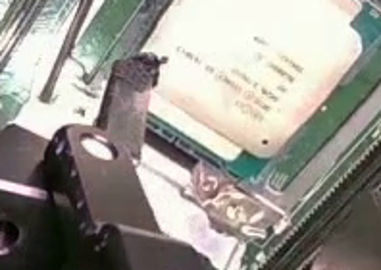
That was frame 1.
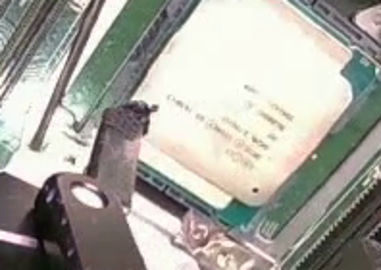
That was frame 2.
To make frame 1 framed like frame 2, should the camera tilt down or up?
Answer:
up
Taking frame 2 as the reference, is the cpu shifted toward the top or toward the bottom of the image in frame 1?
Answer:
toward the top
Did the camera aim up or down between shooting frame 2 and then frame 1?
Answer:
down
